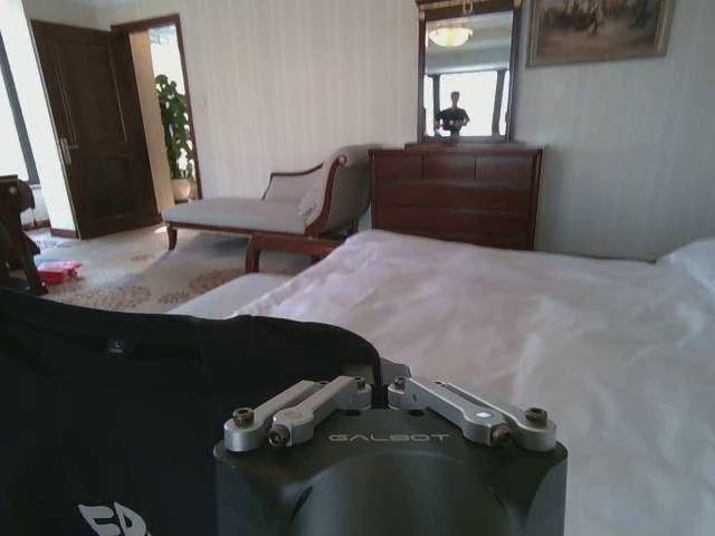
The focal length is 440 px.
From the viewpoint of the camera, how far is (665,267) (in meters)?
1.296

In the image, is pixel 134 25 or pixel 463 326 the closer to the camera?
pixel 463 326

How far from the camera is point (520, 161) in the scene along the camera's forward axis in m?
2.713

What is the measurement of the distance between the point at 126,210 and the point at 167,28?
1901 mm

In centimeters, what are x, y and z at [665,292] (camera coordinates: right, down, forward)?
(77.8, 5.3, 107.4)

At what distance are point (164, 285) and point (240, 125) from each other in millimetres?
1809

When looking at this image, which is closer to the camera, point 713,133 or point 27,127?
point 713,133

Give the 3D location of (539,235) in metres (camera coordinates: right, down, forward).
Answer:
(1.395, -0.267, 3.245)

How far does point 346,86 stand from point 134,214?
2.839 m

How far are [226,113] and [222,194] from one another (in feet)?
2.603

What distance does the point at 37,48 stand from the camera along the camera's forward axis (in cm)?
386.9

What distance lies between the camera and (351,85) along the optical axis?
3530 millimetres

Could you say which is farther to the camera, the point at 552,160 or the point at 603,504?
the point at 552,160

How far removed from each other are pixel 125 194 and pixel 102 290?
82.69 inches

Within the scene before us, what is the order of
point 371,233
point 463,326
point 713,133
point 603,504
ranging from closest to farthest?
point 603,504
point 463,326
point 371,233
point 713,133

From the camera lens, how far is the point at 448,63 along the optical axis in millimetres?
3133

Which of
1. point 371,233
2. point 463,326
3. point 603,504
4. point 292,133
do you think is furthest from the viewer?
point 292,133

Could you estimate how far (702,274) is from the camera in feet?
3.716

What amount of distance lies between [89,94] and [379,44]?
295.7 centimetres

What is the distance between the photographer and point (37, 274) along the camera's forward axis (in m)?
3.006

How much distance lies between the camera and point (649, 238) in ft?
9.626

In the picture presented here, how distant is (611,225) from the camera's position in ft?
9.891

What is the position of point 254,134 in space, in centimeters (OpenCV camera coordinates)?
(-90.4, -126.9, 406.2)
